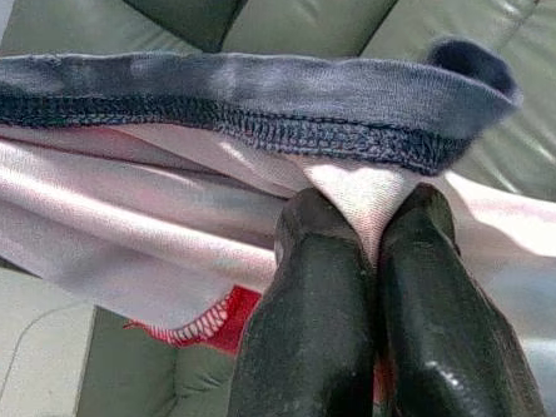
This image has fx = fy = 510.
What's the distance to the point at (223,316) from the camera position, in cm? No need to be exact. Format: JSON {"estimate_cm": 14}
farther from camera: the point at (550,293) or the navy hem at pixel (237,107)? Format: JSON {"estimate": "point at (550,293)"}
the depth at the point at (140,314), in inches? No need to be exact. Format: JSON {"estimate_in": 6}
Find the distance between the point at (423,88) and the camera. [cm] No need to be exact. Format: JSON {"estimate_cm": 8}
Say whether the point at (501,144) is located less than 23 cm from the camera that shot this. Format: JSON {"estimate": false}
